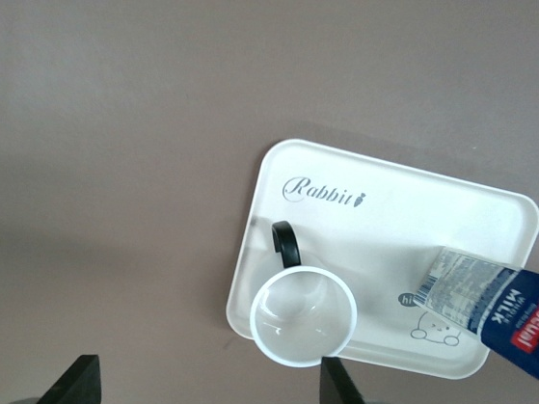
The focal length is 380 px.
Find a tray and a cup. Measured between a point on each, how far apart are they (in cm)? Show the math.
Tray: at (377, 219), depth ≈ 39.9 cm
Cup: at (304, 308), depth ≈ 41.7 cm
Difference in the image plane ≈ 12.4 cm
Depth difference = 41.7 − 39.9 = 1.8 cm
Distance = √(difference in the image plane² + depth difference²) = √(12.4² + 1.8²) = 12.5 cm
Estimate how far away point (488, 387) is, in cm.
44.7
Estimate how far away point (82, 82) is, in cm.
36.6
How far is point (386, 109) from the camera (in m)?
0.38
